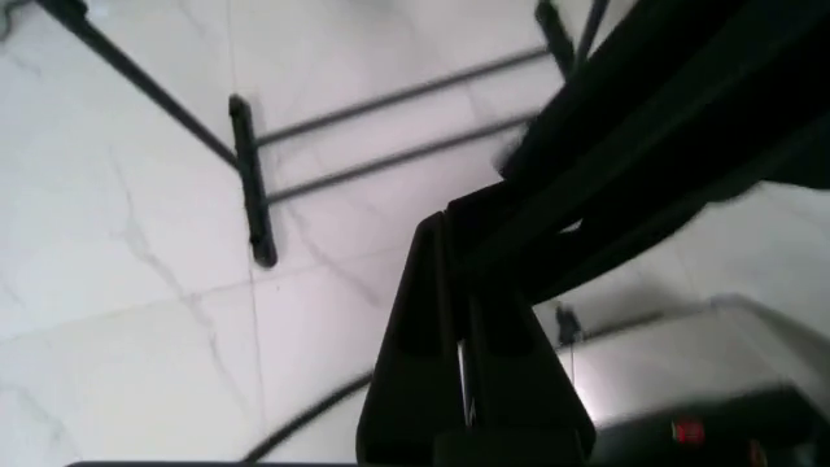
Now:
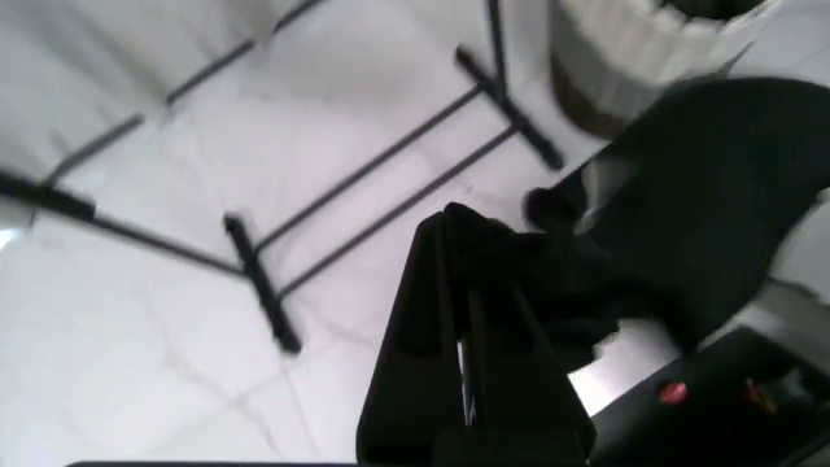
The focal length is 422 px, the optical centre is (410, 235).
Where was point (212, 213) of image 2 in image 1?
[220, 89]
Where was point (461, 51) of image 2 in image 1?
[549, 3]
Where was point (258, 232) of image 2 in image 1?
[263, 127]
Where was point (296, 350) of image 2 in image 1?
[269, 263]
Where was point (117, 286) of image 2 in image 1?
[91, 136]
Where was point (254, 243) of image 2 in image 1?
[256, 136]
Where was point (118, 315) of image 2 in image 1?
[83, 168]
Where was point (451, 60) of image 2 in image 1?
[534, 10]
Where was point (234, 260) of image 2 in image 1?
[230, 145]
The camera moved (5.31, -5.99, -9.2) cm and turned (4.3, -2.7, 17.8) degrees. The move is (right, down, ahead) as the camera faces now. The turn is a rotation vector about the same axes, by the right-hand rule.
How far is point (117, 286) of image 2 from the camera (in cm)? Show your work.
Same point in image 1: (91, 136)
Lens distortion: small
Corrected for the turn = (91, 136) rotated by (-4.3, 2.7, -17.8) degrees = (113, 266)
Parallax in y = 266 - 286 = -20 px
Pixels from centre = 266 - 235 = 31 px
Depth = (focal length * move down - pixels from centre * move ahead) / parallax = (422 * (-5.99) - 31 * (-9.2)) / (-20) = (-2527.78 - (-285.2)) / (-20) = -2242.58 / (-20) = 112.1 cm
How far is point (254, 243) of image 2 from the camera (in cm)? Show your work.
Same point in image 1: (256, 136)
Lens distortion: small
Corrected for the turn = (256, 136) rotated by (-4.3, 2.7, -17.8) degrees = (262, 217)
Parallax in y = 217 - 243 = -26 px
Pixels from centre = 217 - 235 = -18 px
Depth = (focal length * move down - pixels from centre * move ahead) / parallax = (422 * (-5.99) - (-18) * (-9.2)) / (-26) = (-2527.78 - 165.6) / (-26) = -2693.38 / (-26) = 103.6 cm
